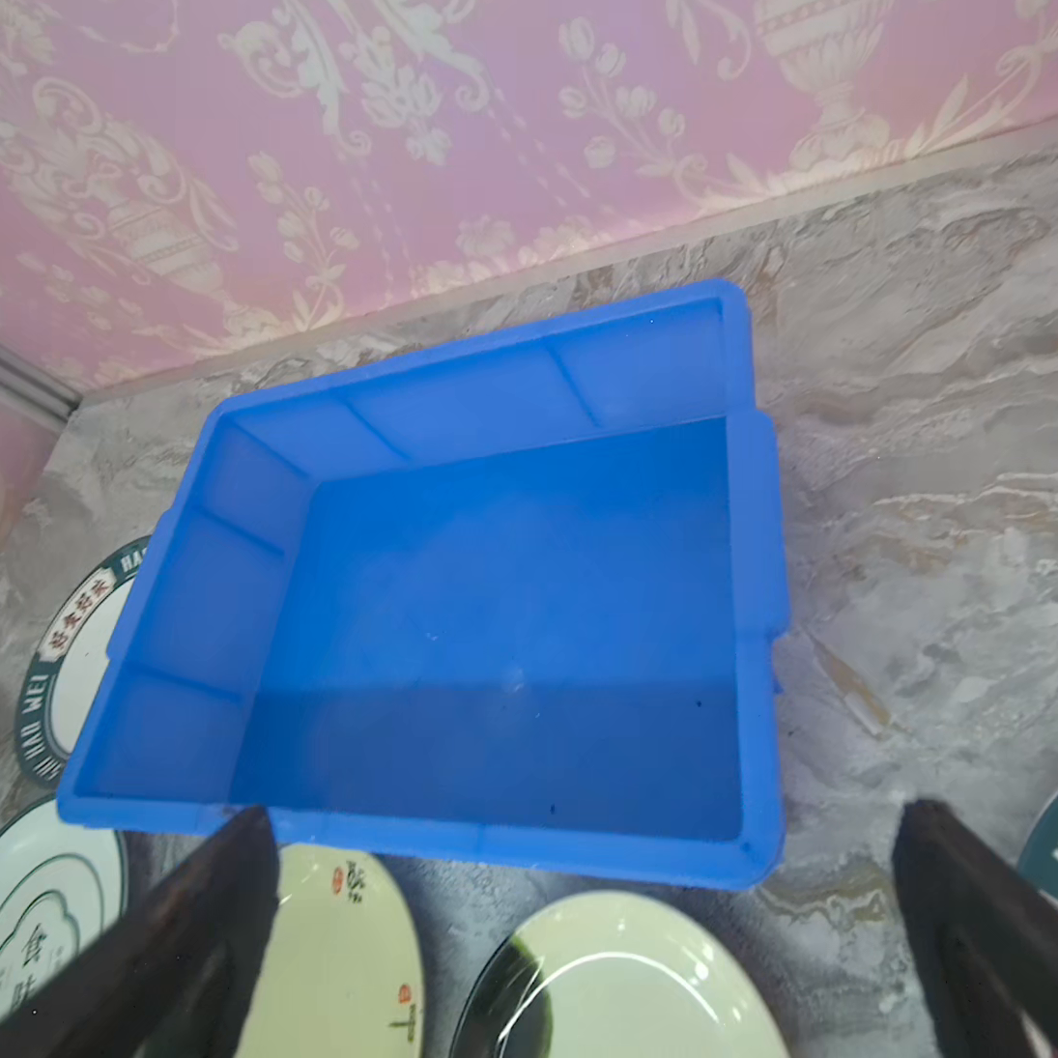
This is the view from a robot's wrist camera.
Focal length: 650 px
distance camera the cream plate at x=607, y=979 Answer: 29.0 centimeters
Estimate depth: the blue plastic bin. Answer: 40.2 centimeters
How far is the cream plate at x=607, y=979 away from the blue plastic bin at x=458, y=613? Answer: 19.2 centimeters
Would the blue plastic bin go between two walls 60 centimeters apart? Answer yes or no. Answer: yes
